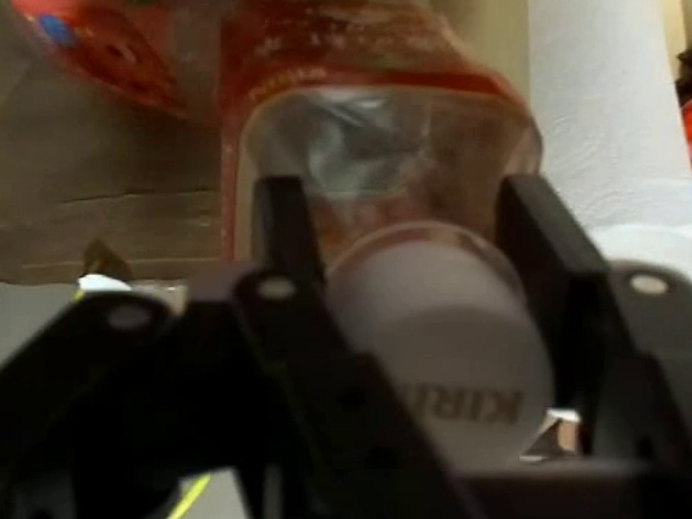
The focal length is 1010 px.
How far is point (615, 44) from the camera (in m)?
0.58
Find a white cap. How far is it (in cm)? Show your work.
Location: (426, 298)
Opposite edges: (374, 235), (537, 436)
Size in the image = √((537 − 374)² + (436 − 235)²) = 259 px
Real size ≈ 3.6 cm
Distance from the camera = focal length × real size / size in the image = 1010 × 3.6 / 259 = 14.0 cm
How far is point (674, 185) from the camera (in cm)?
48.9
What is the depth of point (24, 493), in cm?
9.4
